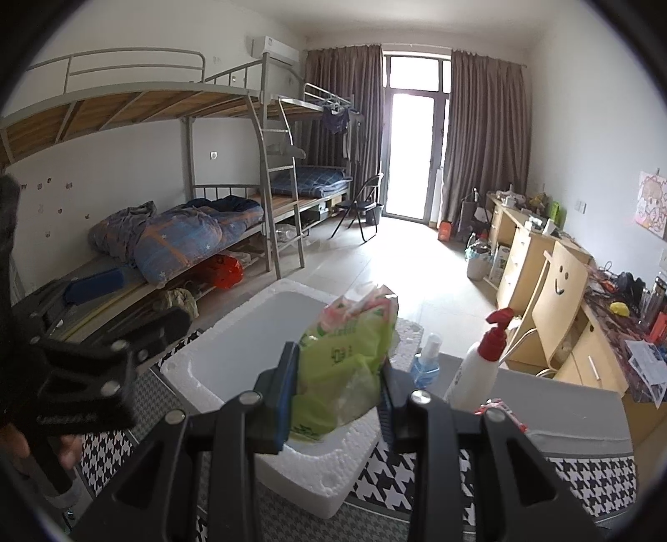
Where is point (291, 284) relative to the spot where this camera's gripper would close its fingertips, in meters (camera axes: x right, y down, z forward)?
(-0.047, -0.036, 0.151)

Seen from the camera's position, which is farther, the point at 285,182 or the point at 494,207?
the point at 285,182

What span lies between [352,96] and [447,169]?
5.375 ft

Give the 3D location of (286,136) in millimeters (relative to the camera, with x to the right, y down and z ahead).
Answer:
(-361, -1145, 1708)

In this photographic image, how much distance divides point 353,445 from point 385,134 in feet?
12.242

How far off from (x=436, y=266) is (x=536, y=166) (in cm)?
191.1

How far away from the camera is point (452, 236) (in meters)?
2.967

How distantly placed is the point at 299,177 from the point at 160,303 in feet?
7.900

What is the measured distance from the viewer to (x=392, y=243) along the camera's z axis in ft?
9.208

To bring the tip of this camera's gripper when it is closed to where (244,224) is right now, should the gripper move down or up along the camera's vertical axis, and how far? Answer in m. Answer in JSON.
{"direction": "up", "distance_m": 0.452}

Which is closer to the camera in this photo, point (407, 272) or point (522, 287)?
point (522, 287)

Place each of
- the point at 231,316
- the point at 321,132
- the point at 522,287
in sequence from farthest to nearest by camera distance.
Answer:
the point at 321,132 > the point at 522,287 > the point at 231,316

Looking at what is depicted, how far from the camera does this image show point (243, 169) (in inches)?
106.11

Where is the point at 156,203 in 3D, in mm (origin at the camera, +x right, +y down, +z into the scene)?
(-1565, -721, 1793)

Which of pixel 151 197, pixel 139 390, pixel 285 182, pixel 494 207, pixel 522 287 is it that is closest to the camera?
pixel 139 390

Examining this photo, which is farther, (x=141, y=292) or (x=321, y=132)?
(x=321, y=132)

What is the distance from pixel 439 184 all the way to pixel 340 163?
56.19 inches

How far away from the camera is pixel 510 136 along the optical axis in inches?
90.26

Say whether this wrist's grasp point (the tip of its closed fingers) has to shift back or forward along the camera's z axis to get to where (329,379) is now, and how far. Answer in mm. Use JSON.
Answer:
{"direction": "back", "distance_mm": 39}

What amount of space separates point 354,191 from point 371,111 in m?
1.193

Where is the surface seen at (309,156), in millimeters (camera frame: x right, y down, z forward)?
(-359, -1957, 3534)

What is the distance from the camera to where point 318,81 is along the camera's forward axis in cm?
290.0

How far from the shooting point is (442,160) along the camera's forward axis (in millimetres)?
2963

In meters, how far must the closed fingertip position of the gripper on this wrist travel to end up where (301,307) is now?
0.145

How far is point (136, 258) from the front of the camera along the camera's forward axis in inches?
40.23

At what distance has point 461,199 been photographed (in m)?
2.917

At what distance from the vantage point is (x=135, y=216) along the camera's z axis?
1393 millimetres
